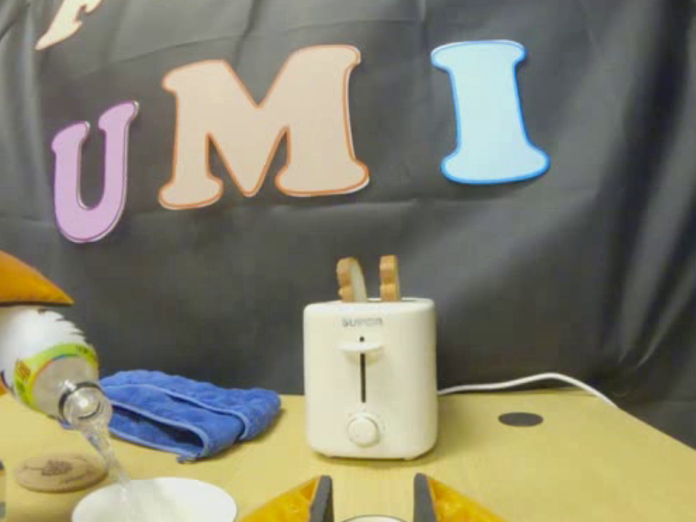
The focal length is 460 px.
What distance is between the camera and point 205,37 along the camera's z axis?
0.870 meters

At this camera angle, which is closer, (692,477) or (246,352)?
(692,477)

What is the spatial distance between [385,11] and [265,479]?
0.926 meters

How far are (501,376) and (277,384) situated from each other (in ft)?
1.306

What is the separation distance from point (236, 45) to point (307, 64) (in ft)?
0.592

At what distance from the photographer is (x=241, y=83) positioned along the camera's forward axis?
841 millimetres

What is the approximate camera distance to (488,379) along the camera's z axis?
2.274 feet

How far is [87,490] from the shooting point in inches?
12.30

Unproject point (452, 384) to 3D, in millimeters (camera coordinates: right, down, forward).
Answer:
(172, 232, 709)

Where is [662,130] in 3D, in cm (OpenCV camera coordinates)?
(52.8, -27.0, 60.7)

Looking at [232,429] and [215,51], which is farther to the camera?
[215,51]

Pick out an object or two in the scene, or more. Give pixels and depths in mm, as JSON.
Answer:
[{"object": "blue cloth", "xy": [175, 411], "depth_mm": 489}, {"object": "white toaster", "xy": [369, 372], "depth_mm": 424}]

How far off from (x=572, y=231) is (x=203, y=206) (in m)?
0.659

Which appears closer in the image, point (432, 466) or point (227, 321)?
point (432, 466)

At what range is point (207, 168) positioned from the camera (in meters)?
0.834

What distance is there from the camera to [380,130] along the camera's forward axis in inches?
30.70

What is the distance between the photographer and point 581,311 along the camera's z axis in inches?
25.31

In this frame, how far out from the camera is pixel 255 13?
858 mm
